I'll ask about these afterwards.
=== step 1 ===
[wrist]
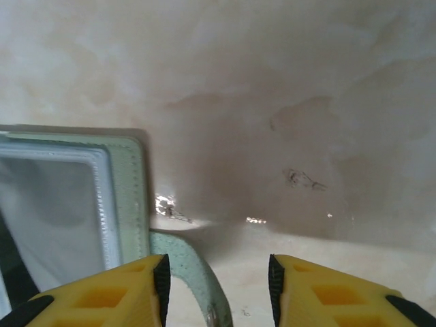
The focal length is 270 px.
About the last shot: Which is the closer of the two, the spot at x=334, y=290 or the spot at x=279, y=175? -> The spot at x=334, y=290
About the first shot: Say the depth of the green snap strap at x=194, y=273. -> Approximately 11.3 cm
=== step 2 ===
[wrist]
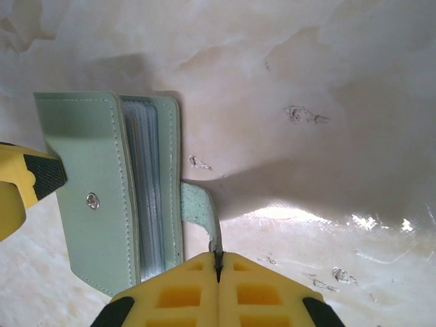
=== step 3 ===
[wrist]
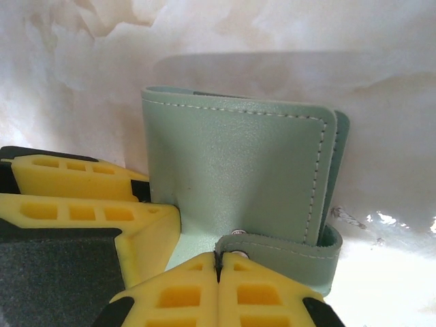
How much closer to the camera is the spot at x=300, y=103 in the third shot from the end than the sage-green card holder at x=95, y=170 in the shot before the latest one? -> 3.2 cm
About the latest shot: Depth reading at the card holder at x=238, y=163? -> Approximately 8.9 cm
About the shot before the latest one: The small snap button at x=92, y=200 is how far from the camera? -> Approximately 13.0 cm
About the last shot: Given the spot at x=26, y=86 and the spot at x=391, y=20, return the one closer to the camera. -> The spot at x=391, y=20
